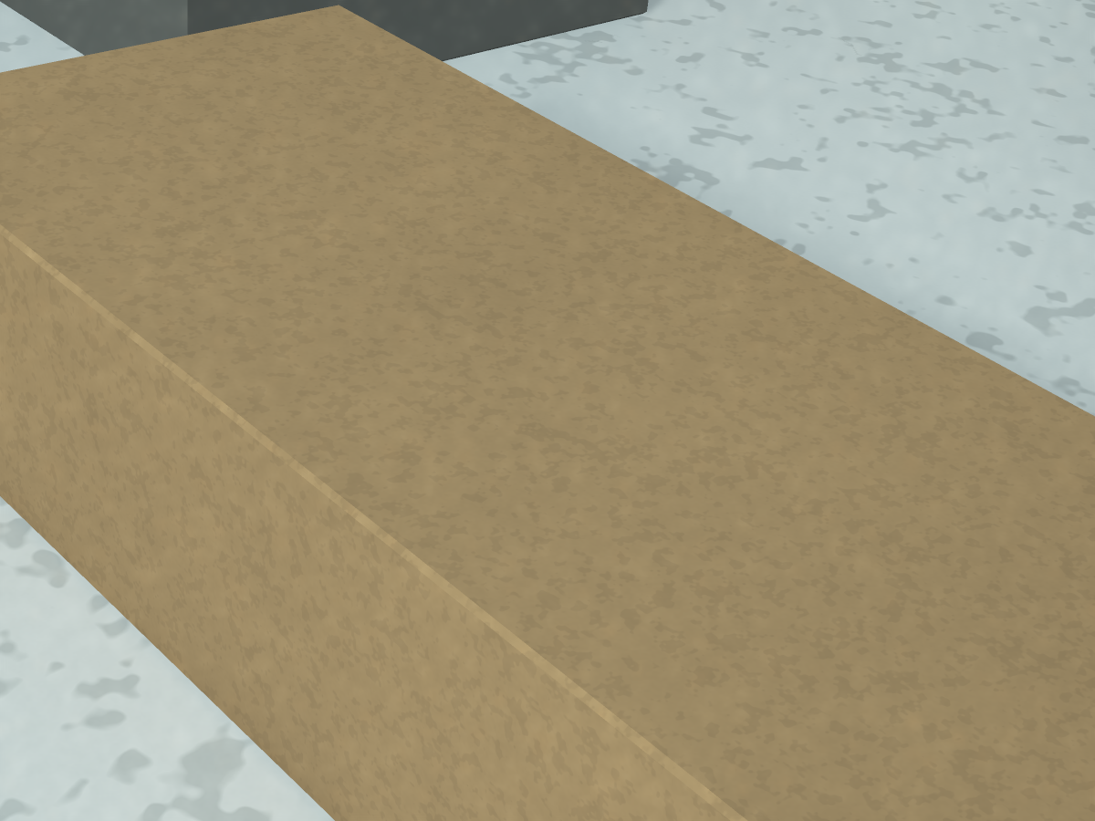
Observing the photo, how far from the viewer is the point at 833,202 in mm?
460

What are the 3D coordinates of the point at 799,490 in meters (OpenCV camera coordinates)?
(0.033, 0.011, 0.255)

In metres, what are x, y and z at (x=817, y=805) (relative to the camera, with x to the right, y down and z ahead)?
(0.029, 0.042, 0.204)

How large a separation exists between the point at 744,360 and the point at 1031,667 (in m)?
0.073

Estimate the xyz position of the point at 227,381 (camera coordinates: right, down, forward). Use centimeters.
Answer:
(-4.4, -0.4, 26.4)

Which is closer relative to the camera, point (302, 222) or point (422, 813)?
point (422, 813)

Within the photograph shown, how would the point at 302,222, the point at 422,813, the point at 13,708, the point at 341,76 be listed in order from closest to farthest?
the point at 422,813 < the point at 13,708 < the point at 302,222 < the point at 341,76

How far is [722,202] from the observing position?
0.454 m

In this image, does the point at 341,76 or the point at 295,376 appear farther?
the point at 341,76

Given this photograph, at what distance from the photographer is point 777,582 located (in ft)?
0.778

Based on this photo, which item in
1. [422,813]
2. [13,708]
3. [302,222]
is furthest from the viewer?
[302,222]

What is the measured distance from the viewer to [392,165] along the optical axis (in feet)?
1.075

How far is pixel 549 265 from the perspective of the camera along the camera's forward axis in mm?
302

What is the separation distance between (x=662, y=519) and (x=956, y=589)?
3.8 cm

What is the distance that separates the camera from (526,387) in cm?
27.0

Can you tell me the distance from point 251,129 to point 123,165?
0.086ft

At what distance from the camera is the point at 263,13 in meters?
0.462

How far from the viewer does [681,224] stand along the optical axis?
1.048 ft

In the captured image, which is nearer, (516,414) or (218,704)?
(516,414)

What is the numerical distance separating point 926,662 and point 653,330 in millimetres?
79

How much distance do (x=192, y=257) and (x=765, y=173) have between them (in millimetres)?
210

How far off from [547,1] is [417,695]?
321 mm

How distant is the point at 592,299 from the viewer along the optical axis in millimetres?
294
